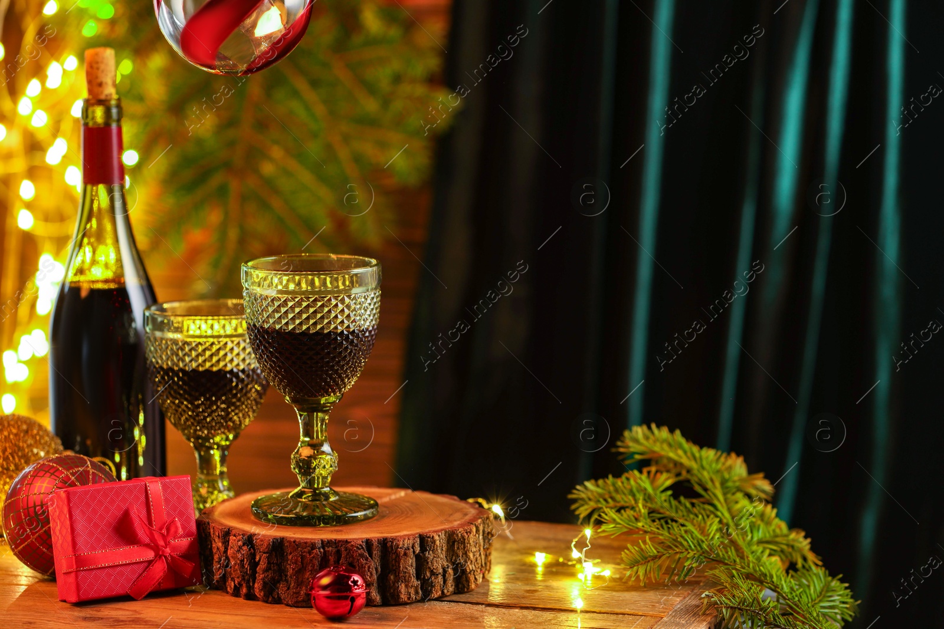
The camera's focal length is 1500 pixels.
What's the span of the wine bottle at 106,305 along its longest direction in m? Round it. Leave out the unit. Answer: 0.29
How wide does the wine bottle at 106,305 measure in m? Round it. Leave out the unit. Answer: 0.07
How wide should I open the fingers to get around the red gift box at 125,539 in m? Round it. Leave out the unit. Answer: 0.09
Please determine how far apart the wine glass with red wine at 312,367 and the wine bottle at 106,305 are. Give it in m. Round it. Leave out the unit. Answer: 0.19
